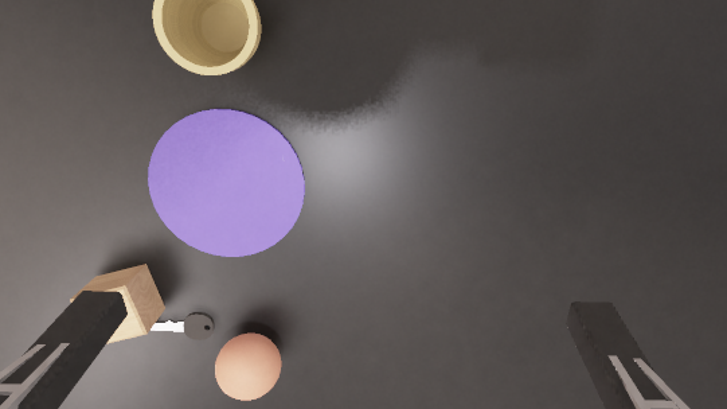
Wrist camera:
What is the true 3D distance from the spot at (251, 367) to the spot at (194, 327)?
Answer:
~58mm.
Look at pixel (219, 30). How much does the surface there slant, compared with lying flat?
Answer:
~0 degrees.
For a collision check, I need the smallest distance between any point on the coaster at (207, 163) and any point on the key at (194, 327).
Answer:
~46mm.
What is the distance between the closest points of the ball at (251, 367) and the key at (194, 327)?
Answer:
~15mm.
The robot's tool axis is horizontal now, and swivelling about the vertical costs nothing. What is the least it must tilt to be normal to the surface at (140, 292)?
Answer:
~0 degrees.
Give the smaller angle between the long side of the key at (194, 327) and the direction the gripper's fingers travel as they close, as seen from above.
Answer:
~5 degrees.
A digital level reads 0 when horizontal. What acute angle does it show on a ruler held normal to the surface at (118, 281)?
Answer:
~1 degree.
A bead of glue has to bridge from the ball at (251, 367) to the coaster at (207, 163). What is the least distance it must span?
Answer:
~53mm.
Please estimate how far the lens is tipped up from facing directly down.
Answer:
~17 degrees.
